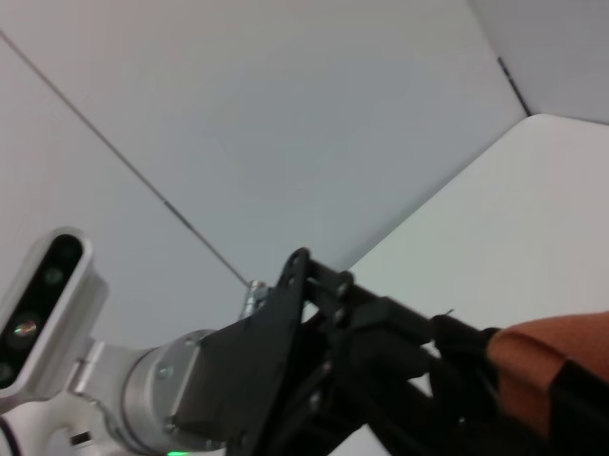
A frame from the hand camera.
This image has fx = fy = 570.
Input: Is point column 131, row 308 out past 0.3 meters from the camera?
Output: yes
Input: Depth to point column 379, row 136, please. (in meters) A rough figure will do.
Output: Estimated at 0.68 meters.
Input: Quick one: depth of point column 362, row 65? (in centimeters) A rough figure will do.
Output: Somewhere near 64 centimeters.
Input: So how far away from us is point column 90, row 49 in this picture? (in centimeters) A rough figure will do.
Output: 56 centimeters, roughly.
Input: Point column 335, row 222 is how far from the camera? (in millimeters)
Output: Roughly 704 millimeters.
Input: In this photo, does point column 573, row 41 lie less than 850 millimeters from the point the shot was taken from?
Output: yes
